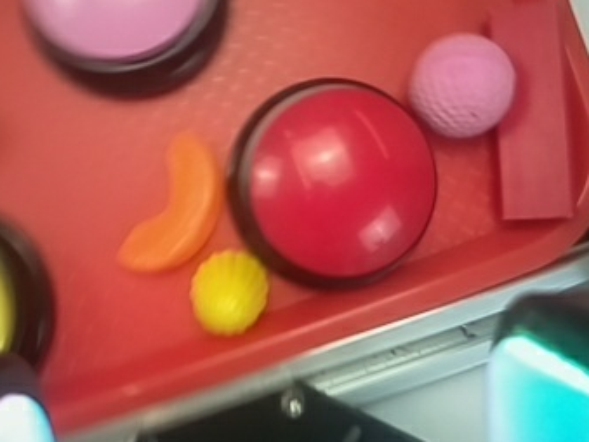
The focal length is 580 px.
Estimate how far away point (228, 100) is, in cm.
25.0
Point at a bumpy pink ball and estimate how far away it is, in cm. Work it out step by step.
Position in the image: (461, 82)
Edges: (426, 122), (501, 47)
Size in the image = sqrt((501 - 426)^2 + (122 - 47)^2) = 106 px
Real size: about 4.1 cm
Depth = focal length * real size / size in the image = 580 * 4.1 / 106 = 22.4 cm
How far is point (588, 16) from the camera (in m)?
0.262
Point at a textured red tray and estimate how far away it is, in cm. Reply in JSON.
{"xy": [92, 211], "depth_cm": 24.4}
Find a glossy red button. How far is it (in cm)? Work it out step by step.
Position in the image: (337, 178)
Edges: (259, 256), (405, 109)
Size in the image = sqrt((405 - 259)^2 + (256 - 109)^2) = 207 px
Real size: about 8.1 cm
Depth = focal length * real size / size in the image = 580 * 8.1 / 207 = 22.7 cm
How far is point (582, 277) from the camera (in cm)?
24.4
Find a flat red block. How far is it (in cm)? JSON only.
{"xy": [534, 115], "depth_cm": 23.5}
